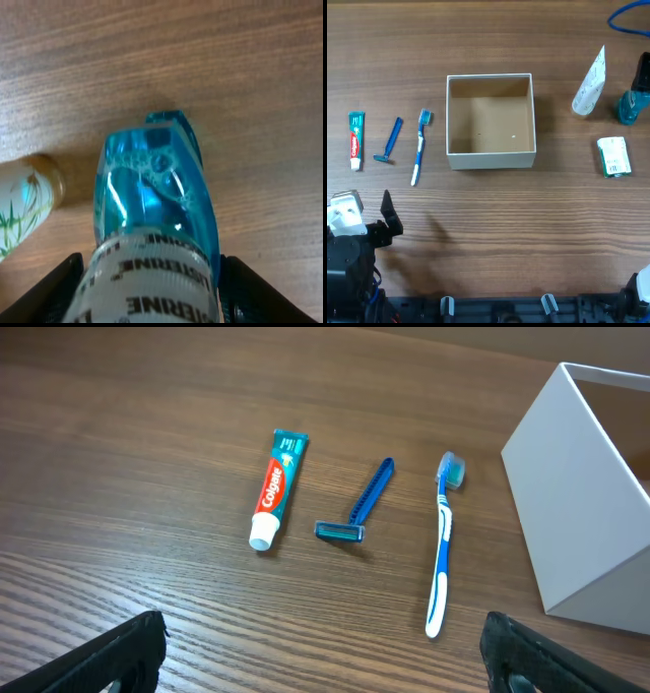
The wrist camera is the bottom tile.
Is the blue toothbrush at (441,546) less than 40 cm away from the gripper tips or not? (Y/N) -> Y.
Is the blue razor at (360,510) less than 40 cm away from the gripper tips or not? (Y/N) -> Y.
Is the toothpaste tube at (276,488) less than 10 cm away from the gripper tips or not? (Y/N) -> N.
